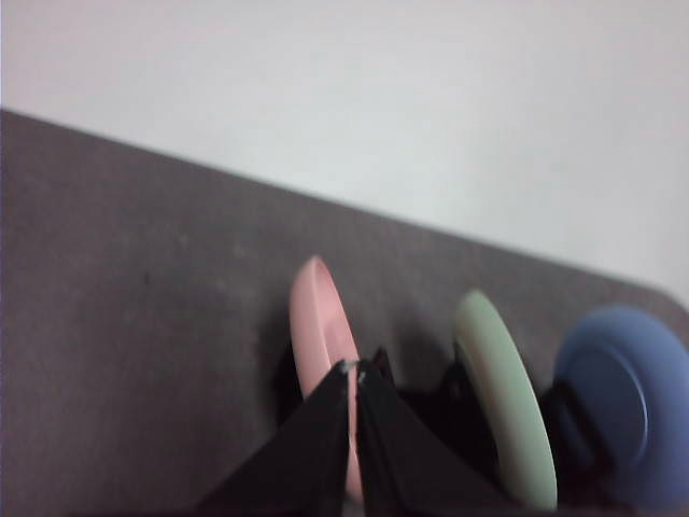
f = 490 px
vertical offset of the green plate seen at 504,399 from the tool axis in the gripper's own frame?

The green plate seen at 504,399 is 15.3 cm down.

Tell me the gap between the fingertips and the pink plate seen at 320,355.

About 18.1 cm.

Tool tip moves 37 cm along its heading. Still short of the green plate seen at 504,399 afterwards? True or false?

false

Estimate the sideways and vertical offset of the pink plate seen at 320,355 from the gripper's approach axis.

It's 2.1 cm to the left and 9.0 cm down in the gripper's frame.

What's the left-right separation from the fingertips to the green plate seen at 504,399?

From here, 11.1 cm to the right.

